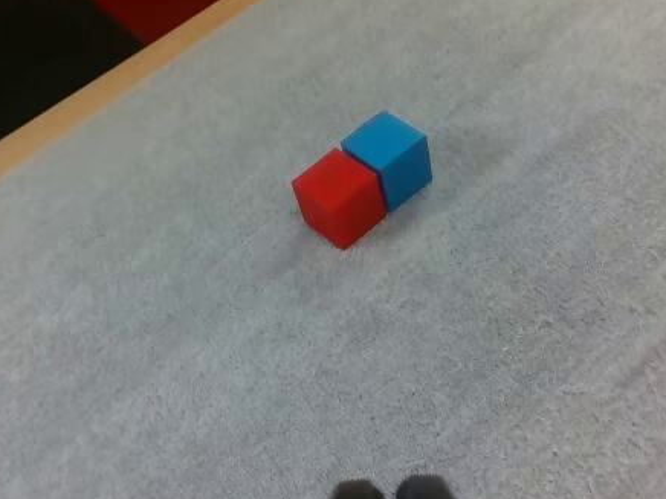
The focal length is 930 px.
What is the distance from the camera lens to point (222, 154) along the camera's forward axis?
0.650 m

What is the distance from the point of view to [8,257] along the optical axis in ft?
2.050

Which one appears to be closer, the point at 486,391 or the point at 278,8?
the point at 486,391

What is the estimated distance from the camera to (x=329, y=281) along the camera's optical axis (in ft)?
1.830

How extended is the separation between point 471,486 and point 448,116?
27.1 centimetres

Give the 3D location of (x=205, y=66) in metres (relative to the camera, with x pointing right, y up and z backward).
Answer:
(-0.098, 0.141, -0.720)

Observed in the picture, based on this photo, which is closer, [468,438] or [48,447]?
[468,438]

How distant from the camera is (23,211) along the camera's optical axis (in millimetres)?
651

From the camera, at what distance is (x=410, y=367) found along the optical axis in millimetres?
507

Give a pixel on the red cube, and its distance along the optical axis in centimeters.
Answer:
[338, 199], 54.6 centimeters

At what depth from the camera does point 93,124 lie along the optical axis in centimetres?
70.1

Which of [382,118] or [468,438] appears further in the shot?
[382,118]

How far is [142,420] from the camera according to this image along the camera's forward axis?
51.9 centimetres

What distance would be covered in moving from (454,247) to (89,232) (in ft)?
0.806

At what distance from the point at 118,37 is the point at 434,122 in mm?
566

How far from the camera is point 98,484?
0.498m

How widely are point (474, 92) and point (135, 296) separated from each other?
0.877ft

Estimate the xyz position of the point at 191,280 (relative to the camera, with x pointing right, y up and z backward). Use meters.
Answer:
(-0.088, -0.019, -0.580)
